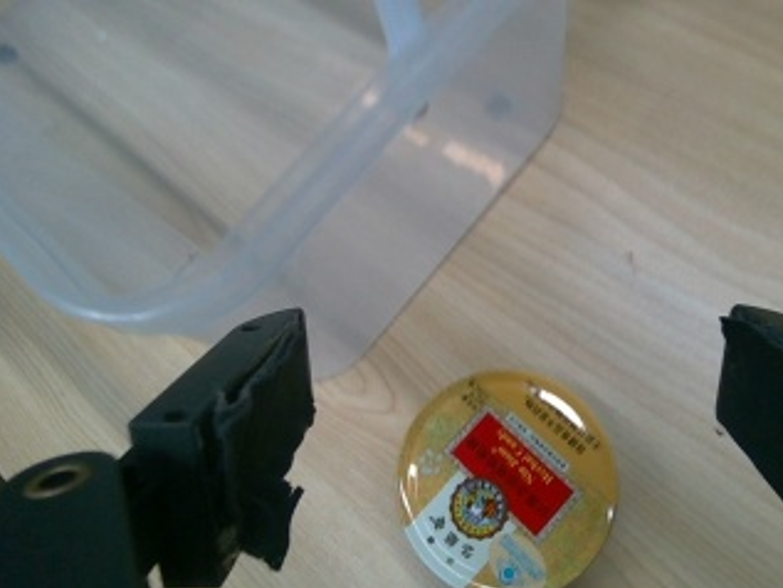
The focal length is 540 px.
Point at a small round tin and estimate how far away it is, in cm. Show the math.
Position in the image: (505, 463)
Edge pixels: (398, 481), (616, 481)
Size in pixels = 616 - 398 = 218 px
Real size: about 6.7 cm
Depth = focal length * real size / size in pixels = 540 * 6.7 / 218 = 16.6 cm
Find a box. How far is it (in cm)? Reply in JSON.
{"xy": [230, 161], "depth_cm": 25.0}
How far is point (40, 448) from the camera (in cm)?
21.4
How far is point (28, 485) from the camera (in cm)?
5.5
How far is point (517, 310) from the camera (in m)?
0.209
